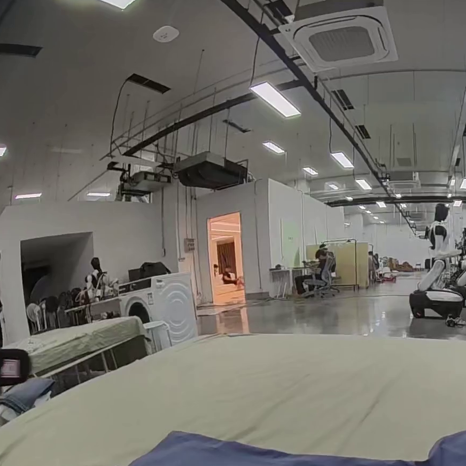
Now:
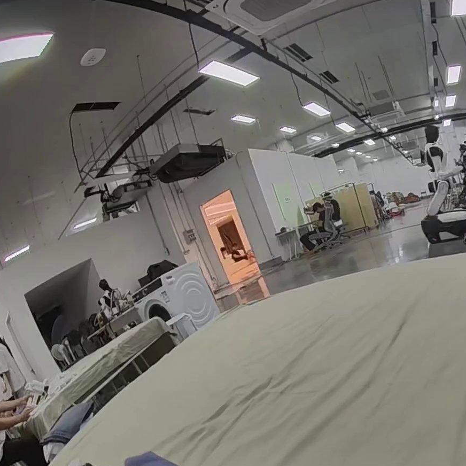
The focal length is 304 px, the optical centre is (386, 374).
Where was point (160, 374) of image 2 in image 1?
[128, 381]
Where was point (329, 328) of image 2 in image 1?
[305, 388]
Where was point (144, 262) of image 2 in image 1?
[140, 256]
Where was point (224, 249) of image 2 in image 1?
[217, 267]
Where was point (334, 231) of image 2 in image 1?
[328, 281]
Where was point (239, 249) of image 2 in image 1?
[231, 272]
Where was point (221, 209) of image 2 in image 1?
[226, 228]
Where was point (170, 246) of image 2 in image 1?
[168, 248]
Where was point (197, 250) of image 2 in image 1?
[192, 261]
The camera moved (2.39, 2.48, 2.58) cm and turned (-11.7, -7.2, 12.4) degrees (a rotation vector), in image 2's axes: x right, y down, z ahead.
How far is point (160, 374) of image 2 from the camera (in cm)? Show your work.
Match in image 1: (128, 381)
Lens distortion: too large to triangulate
Depth ≈ 86.0 cm
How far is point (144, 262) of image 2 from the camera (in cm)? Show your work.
Match in image 1: (140, 256)
Lens distortion: too large to triangulate
Depth ≈ 547.0 cm
